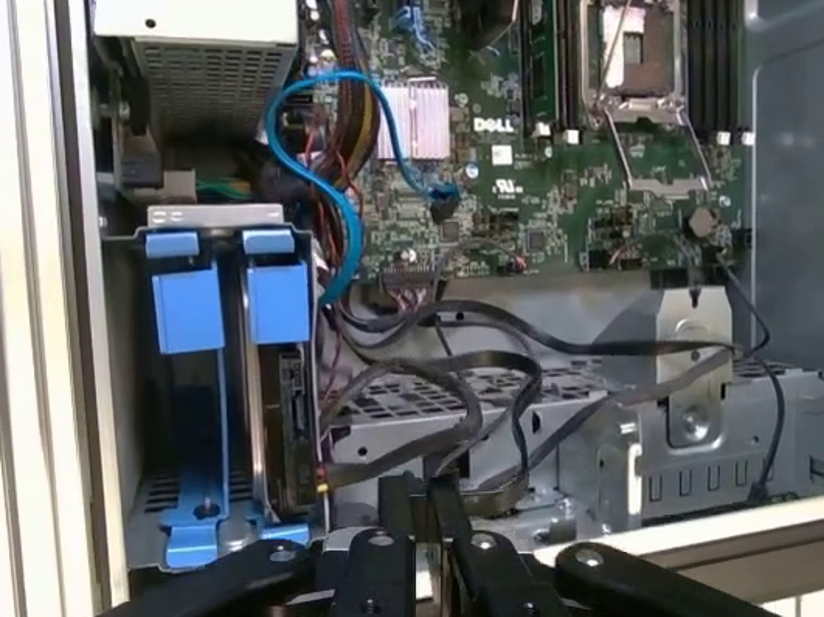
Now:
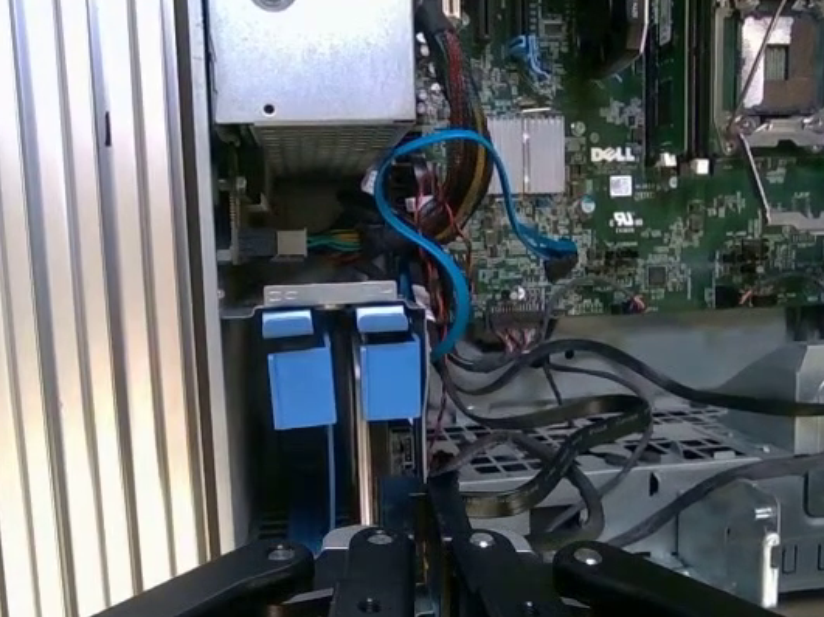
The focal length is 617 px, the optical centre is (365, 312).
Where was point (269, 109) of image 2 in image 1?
[150, 24]
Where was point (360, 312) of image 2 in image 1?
[247, 234]
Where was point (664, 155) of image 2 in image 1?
[539, 125]
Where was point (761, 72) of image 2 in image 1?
[620, 55]
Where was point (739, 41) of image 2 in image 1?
[601, 26]
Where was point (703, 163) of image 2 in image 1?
[574, 133]
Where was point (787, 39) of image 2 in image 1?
[641, 28]
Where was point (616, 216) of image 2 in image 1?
[498, 183]
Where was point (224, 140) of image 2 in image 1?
[106, 64]
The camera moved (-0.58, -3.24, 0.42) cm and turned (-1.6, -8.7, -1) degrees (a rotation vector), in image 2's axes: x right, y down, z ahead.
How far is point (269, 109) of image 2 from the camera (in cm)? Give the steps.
Match in image 1: (150, 24)
Lens distortion: small
Corrected for the turn = (150, 24) rotated by (1.6, 8.7, 1) degrees = (253, 12)
Disparity in y = 12 − 109 = -97 px
Pixels from centre = 12 − 312 = -300 px
Depth = (focal length × move down − pixels from centre × move ahead) / disparity = (617 × (-3.24) − (-300) × 0.42) / (-97) = (-1999.08 − (-126)) / (-97) = -1873.08 / (-97) = 19.3 cm
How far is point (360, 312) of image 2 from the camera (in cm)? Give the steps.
Match in image 1: (247, 234)
Lens distortion: small
Corrected for the turn = (247, 234) rotated by (1.6, 8.7, 1) degrees = (343, 217)
Disparity in y = 217 − 312 = -95 px
Pixels from centre = 217 − 312 = -95 px
Depth = (focal length × move down − pixels from centre × move ahead) / disparity = (617 × (-3.24) − (-95) × 0.42) / (-95) = (-1999.08 − (-39.9)) / (-95) = -1959.18 / (-95) = 20.6 cm
